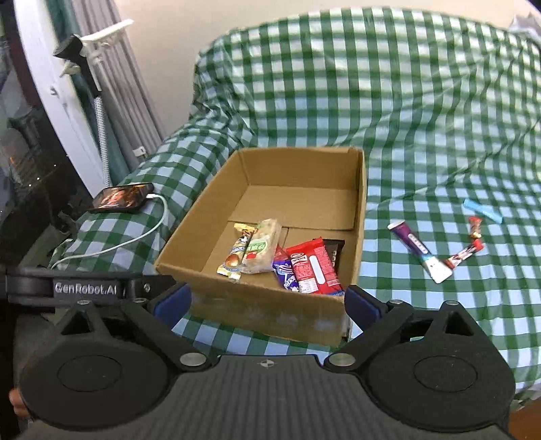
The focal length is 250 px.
Find the true width of the nut bar. (in mm) Roughly is fine.
Answer: roughly 45 mm
Who is nearer to the camera, the nut bar or the cardboard box?
Answer: the nut bar
Please determine how far apart the nut bar at (262, 250) and the cardboard box at (291, 217) are. (in mm) Roughly is fine.
Answer: roughly 135 mm
Which of the checked cloth and the red packet is the camera farther from?
Answer: the checked cloth
